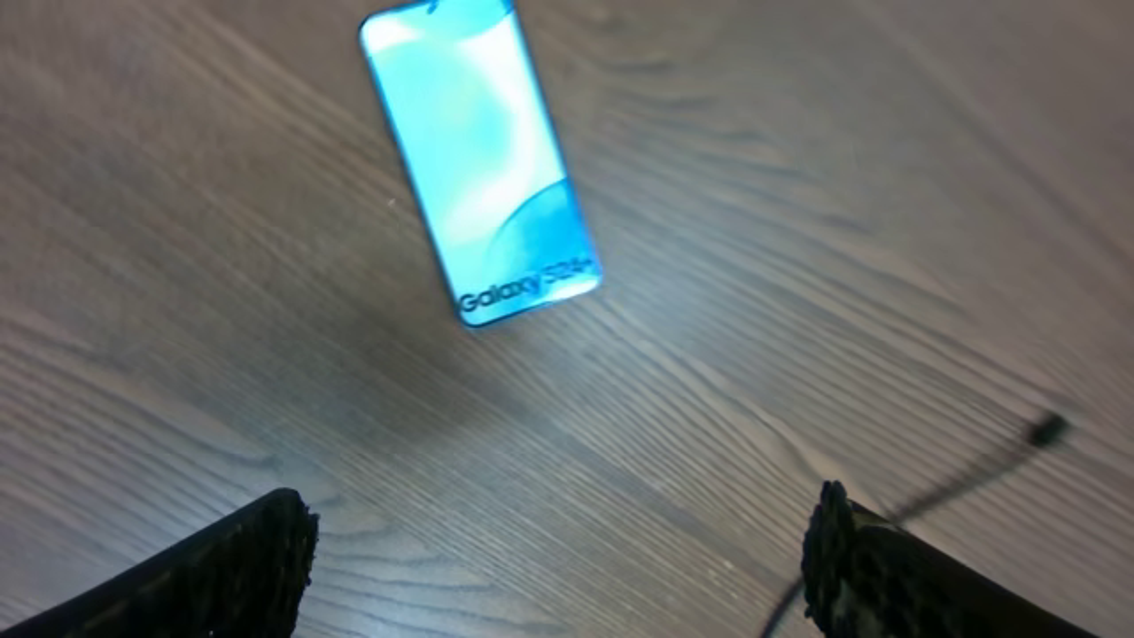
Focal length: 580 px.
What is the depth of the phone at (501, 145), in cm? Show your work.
Actual span ≈ 7.3 cm
Opposite edges: (410, 176), (552, 128)
Apparent span = √((552 - 410)² + (176 - 128)²) = 150 px
Depth = focal length × actual span / apparent span = 580 × 7.3 / 150 = 28.2 cm
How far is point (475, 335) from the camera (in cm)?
29.9
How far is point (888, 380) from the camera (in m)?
0.336
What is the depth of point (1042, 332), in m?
0.349
